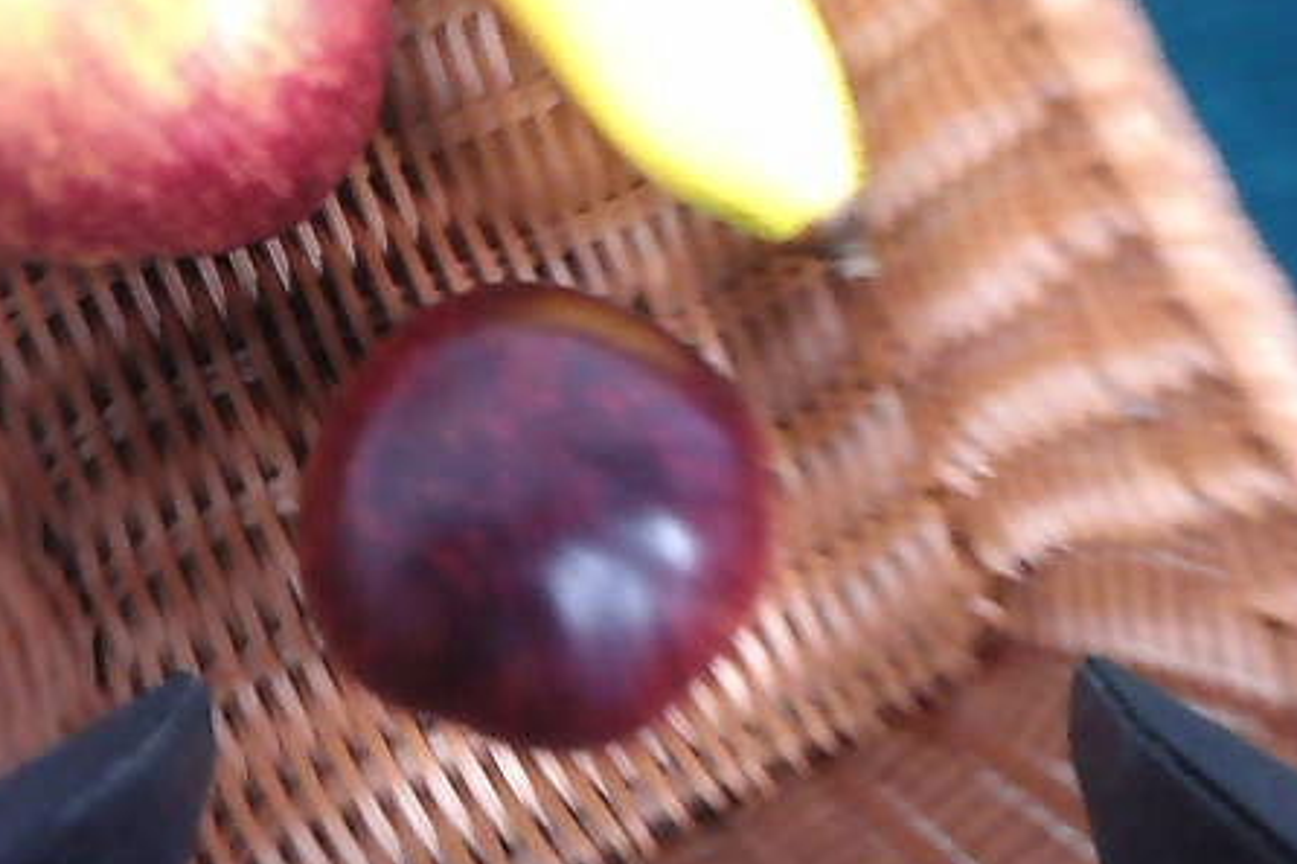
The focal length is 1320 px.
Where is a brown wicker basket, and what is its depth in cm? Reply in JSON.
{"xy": [1, 484], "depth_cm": 19.6}
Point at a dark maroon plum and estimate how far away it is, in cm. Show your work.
Location: (539, 484)
Opposite edges: (318, 441), (756, 587)
Size in pixels = sqrt((756 - 318)^2 + (587 - 441)^2) = 462 px
Physical size ≈ 5.7 cm
Depth = focal length * physical size / size in pixels = 1320 * 5.7 / 462 = 16.3 cm
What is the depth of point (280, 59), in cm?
15.7
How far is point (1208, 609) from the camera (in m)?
0.183
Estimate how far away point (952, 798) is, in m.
0.196
